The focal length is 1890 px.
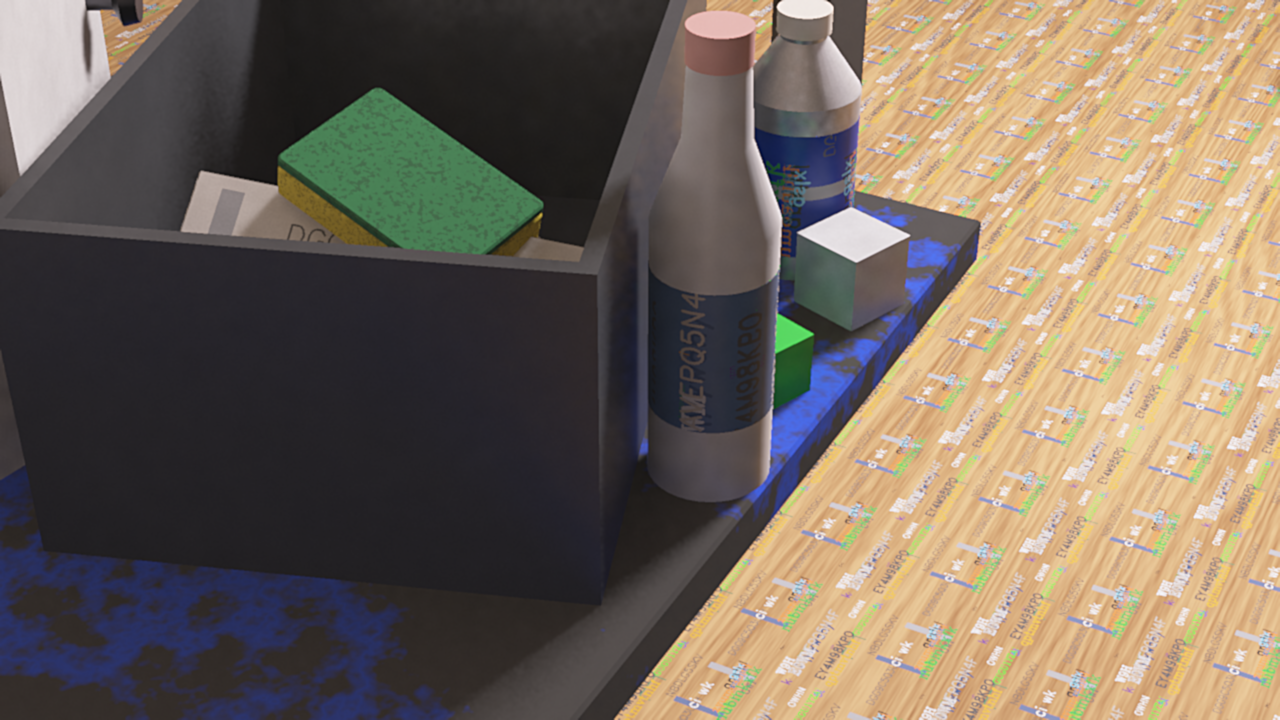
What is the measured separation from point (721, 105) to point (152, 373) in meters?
0.268

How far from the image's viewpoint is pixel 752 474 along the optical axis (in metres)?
0.904

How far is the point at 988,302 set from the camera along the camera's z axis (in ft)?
8.688

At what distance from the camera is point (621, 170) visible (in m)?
0.822

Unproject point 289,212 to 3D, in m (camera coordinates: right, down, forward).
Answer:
(-0.166, -0.070, 0.897)

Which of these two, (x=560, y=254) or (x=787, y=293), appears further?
(x=787, y=293)

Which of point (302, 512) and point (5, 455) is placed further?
point (5, 455)

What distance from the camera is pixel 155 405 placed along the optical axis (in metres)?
0.814

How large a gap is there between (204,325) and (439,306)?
0.103 meters

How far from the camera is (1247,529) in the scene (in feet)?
7.272

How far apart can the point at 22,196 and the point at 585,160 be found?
413 millimetres

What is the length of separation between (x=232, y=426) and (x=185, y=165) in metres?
0.221

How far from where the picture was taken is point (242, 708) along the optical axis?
783 millimetres

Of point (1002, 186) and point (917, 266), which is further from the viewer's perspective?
point (1002, 186)

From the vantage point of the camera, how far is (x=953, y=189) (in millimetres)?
2933

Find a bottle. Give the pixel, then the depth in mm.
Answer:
[713, 280], 836 mm

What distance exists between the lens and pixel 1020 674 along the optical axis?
200.6cm

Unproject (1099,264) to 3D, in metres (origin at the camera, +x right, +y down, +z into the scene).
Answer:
(0.666, -0.138, 2.738)
